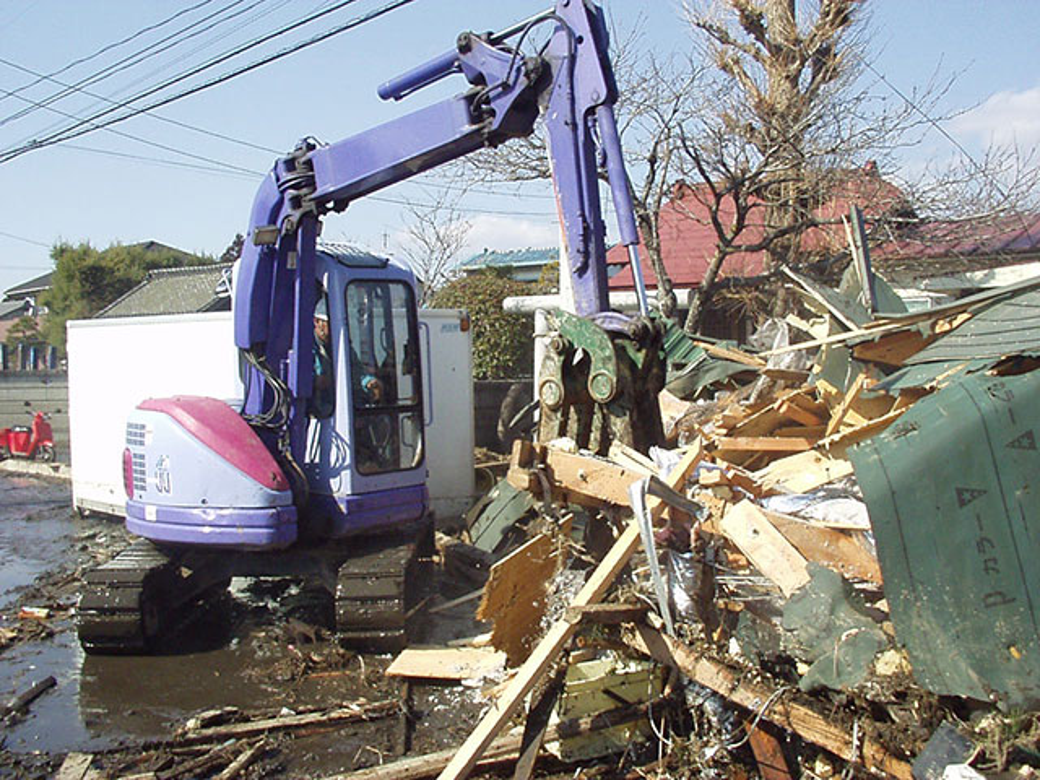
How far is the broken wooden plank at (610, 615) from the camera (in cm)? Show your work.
Edges: (564, 614), (648, 614)
Actual size ≈ 38.0 cm
Size in pixels = 648 - 564 = 84 px
Focal length ≈ 940 px
Depth = focal length * actual size / size in pixels = 940 * 38.0 / 84 = 425.2 cm
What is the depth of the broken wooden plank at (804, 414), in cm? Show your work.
Edges: (780, 404), (822, 425)
Actual size ≈ 36.1 cm
Size in pixels = sqrt((822 - 780)^2 + (425 - 404)^2) = 47 px
Depth = focal length * actual size / size in pixels = 940 * 36.1 / 47 = 722.0 cm
